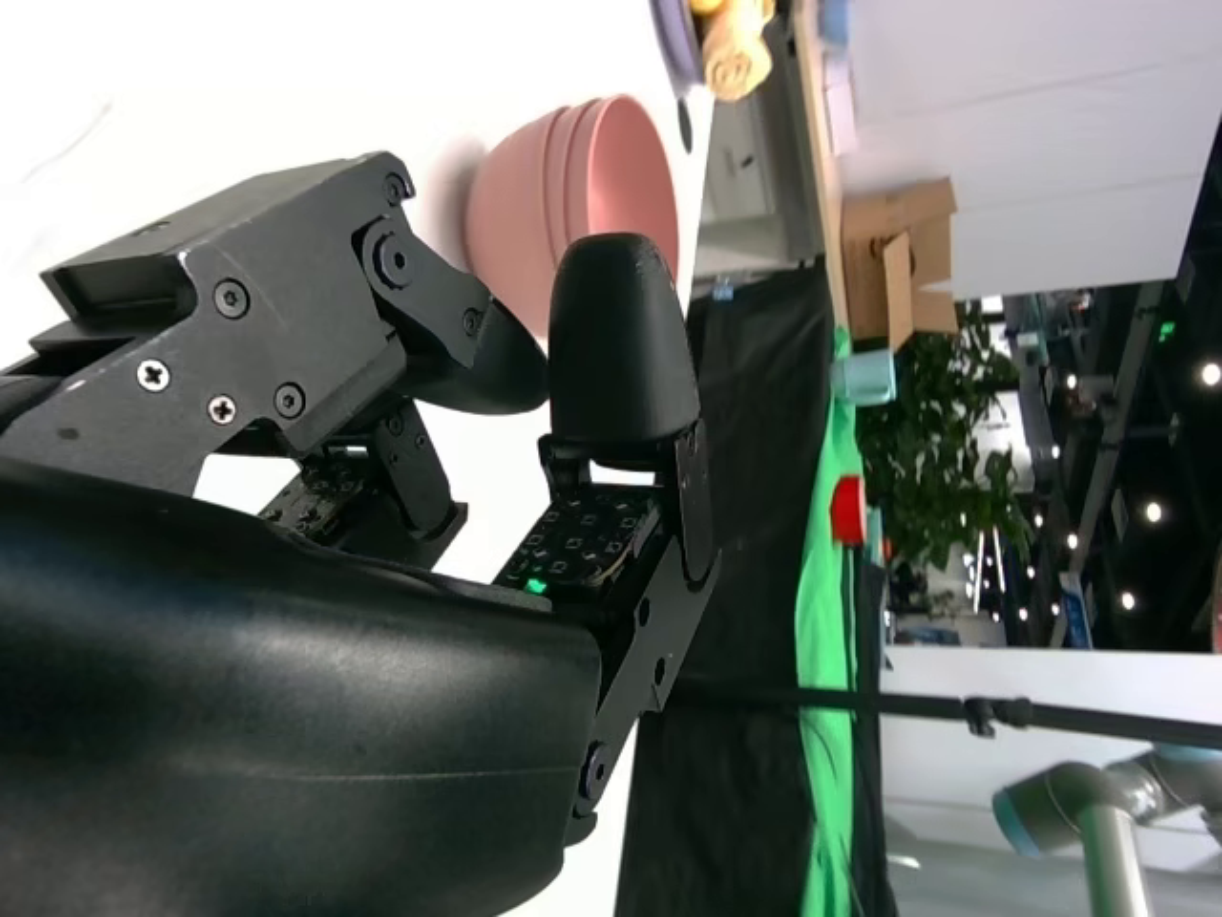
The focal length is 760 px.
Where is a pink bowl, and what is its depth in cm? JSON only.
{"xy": [510, 256], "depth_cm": 35.6}
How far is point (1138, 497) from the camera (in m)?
4.165
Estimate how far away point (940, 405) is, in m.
3.625
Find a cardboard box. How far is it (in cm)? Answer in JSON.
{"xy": [898, 230], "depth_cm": 213.8}
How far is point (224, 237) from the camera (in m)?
0.081
